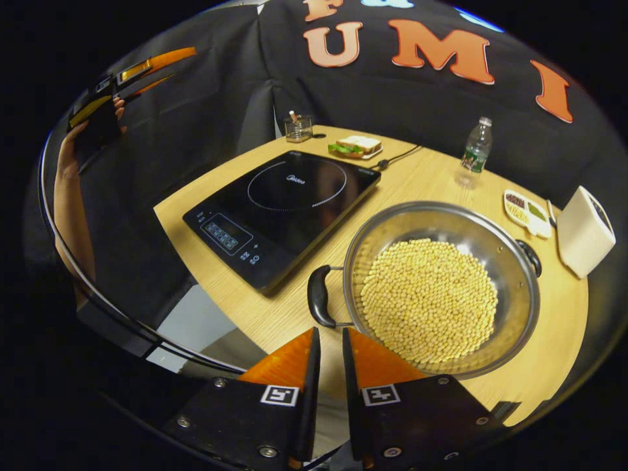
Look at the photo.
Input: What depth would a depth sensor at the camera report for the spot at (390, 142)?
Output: It's about 68.0 cm away.
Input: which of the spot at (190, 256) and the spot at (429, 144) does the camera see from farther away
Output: The spot at (429, 144) is more distant.
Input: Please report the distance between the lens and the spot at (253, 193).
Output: The camera is 37.6 cm from the spot at (253, 193).
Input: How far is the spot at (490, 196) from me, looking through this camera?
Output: Roughly 41.1 cm from the viewpoint.
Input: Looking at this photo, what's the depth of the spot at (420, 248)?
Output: Its depth is about 29.8 cm.
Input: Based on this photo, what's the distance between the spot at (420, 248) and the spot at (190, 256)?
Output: approx 40.0 cm
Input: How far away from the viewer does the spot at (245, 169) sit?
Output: The spot at (245, 169) sits about 56.2 cm away.
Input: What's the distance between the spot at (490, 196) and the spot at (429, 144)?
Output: 37.6 cm or so.
